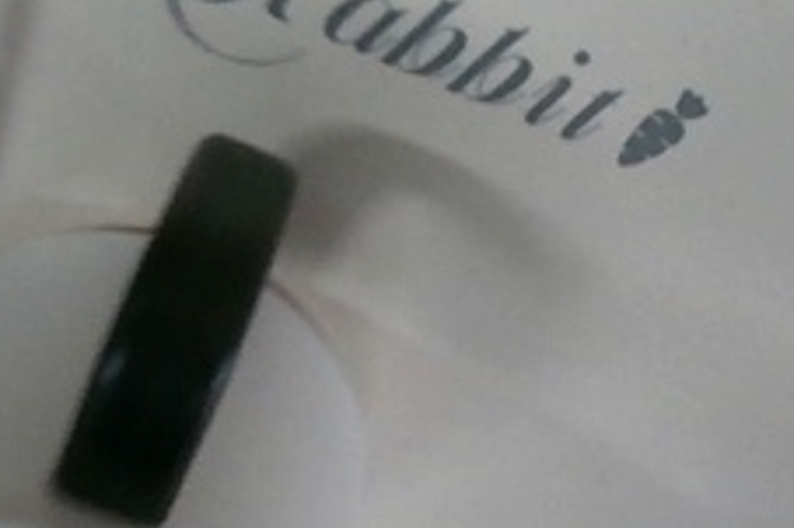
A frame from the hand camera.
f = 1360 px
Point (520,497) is 0.0 cm above the table.
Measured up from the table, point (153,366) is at 6.6 cm.
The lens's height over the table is 20.9 cm.
